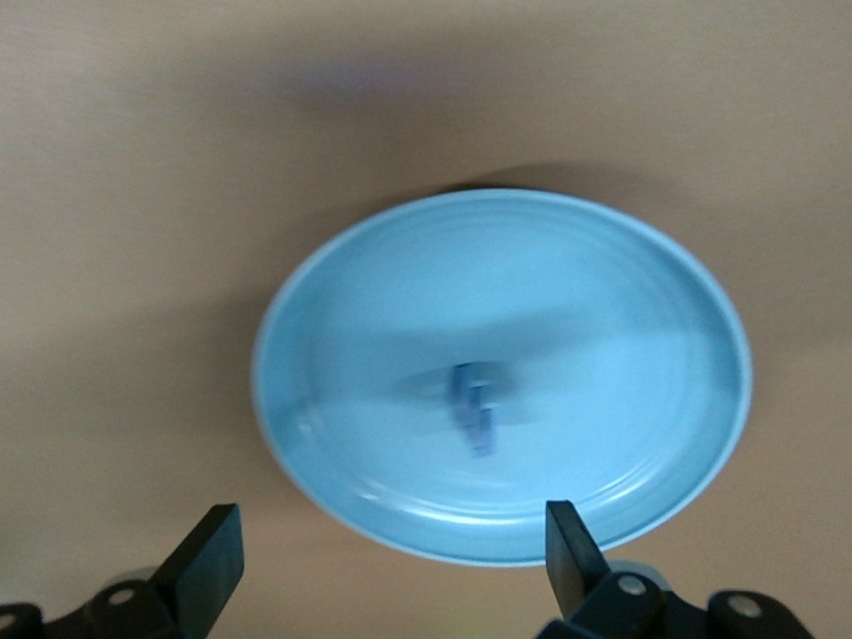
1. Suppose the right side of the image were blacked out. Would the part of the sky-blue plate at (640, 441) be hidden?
yes
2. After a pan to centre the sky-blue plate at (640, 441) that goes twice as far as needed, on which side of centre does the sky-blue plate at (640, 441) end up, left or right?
left
